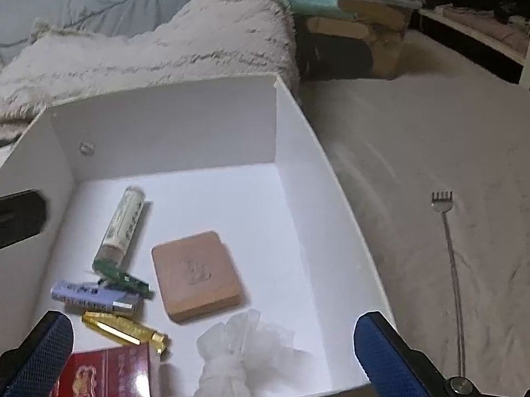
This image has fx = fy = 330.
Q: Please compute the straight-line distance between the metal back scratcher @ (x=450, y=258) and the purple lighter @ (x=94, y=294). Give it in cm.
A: 35.4
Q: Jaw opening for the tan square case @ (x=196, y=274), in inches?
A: 2.6
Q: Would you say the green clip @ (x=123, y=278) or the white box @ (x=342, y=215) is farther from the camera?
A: green clip
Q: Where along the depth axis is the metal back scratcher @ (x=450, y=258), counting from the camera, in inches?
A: 11.4
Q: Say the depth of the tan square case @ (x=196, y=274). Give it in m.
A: 0.273
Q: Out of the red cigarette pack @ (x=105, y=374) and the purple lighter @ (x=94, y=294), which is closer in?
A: red cigarette pack
